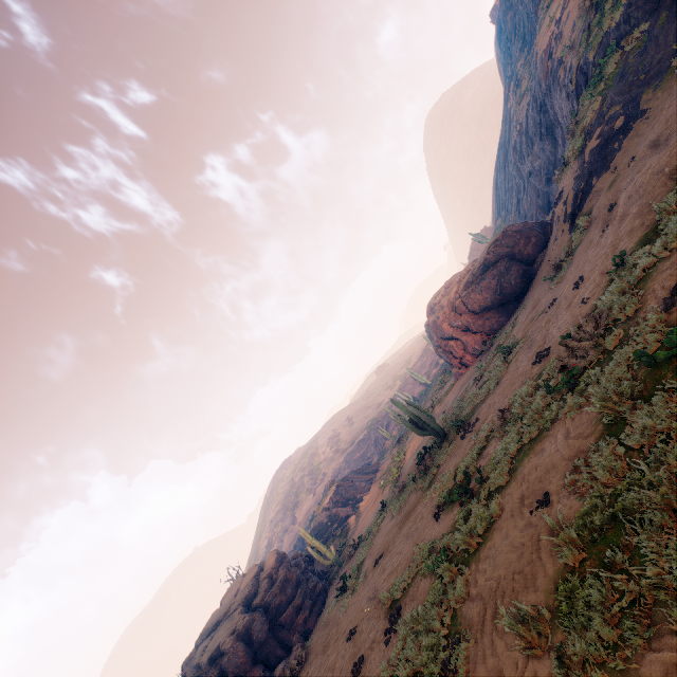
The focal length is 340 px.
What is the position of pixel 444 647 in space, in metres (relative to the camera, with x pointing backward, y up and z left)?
(-5.30, -4.84, -1.66)

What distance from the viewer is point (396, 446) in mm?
39312

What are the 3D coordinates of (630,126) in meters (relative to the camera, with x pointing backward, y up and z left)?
(-13.26, 8.31, -11.46)

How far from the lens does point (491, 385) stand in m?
13.0

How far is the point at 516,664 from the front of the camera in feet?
12.7

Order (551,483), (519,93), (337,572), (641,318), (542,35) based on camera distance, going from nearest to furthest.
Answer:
(551,483) → (641,318) → (337,572) → (542,35) → (519,93)

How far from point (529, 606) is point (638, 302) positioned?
5.84 metres

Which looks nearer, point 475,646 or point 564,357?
point 475,646

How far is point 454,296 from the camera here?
73.7ft

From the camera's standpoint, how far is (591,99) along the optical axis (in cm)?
1595

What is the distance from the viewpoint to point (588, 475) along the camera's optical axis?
178 inches

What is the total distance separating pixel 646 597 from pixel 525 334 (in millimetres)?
11764

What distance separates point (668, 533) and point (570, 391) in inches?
162

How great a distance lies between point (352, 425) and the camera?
75.2 meters

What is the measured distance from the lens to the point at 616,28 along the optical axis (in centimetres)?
1510

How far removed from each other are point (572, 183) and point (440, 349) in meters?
12.9

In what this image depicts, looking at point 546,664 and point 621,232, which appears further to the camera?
point 621,232

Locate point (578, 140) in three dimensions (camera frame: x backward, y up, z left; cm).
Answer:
(-1622, 950, -1148)

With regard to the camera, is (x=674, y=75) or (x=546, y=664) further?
(x=674, y=75)

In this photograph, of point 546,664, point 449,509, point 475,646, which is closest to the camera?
point 546,664

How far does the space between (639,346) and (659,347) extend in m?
0.31

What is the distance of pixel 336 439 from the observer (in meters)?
75.1

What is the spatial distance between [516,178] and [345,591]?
160 ft
